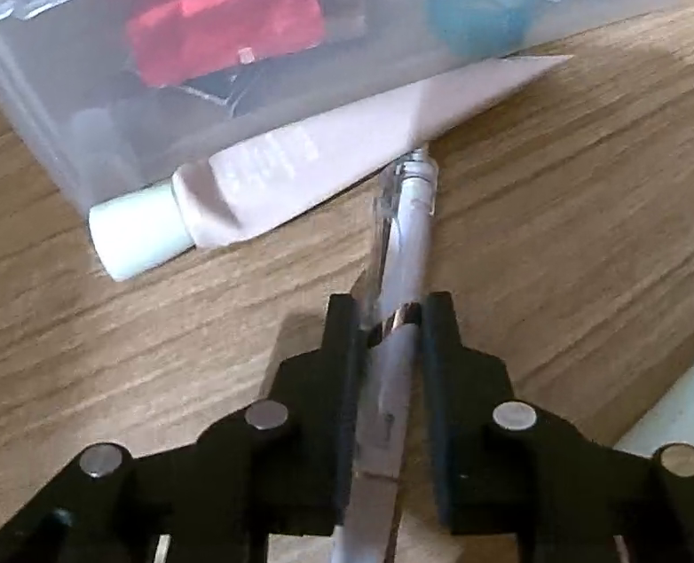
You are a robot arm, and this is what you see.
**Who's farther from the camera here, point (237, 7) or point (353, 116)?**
point (353, 116)

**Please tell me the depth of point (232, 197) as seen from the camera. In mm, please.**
138

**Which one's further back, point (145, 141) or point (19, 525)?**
point (145, 141)

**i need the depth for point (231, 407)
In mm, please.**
129

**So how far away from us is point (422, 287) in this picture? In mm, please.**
135

